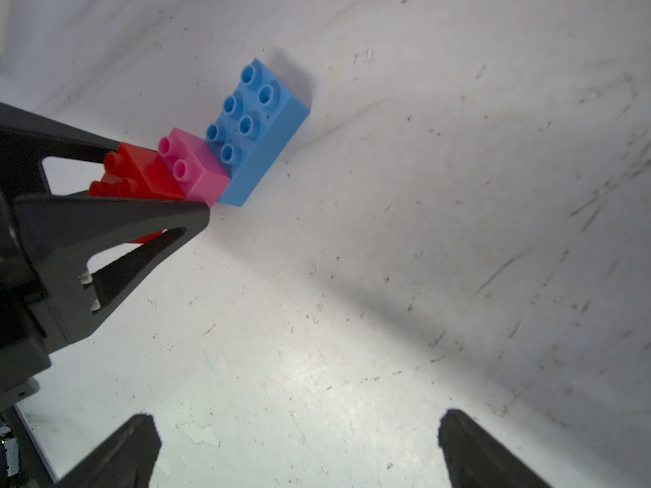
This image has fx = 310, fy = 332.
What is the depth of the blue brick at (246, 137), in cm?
15.3
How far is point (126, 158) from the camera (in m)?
0.136
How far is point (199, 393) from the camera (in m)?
0.196
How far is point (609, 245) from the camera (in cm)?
9.8
